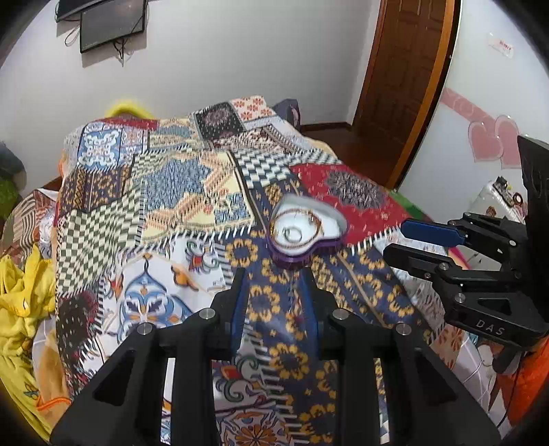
Q1. How far away from the viewer does the spot at pixel (338,71) sit? (in inches)
A1. 58.4

Q2. Looking from the camera, how much further away is the spot at pixel (296,317) than the spot at pixel (296,396)? (in inches)
A2. 2.8

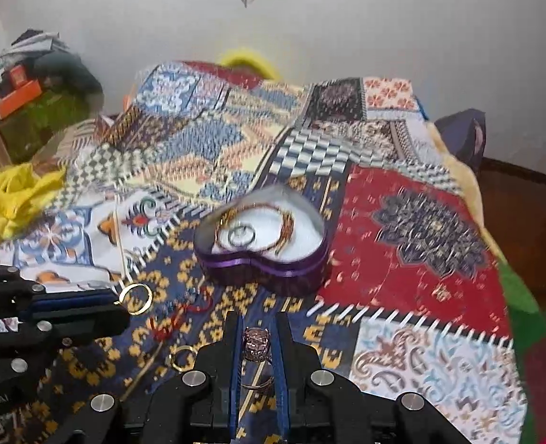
Q3. How far away from the viewer does the spot at pixel (161,274) sit? (in inches)
A3. 8.9

Q4. Looking from the camera, how much further away is the spot at pixel (362,132) than the spot at pixel (123,232)? (in inches)
A4. 11.8

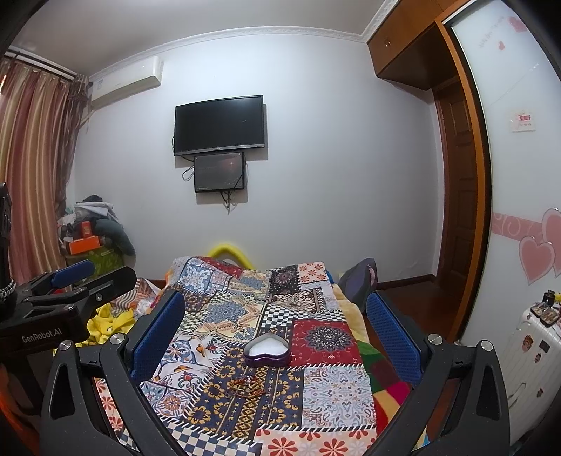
Q5. How far away from the viewer does the spot at pixel (394,295) sit? (in inches)
A5. 67.6

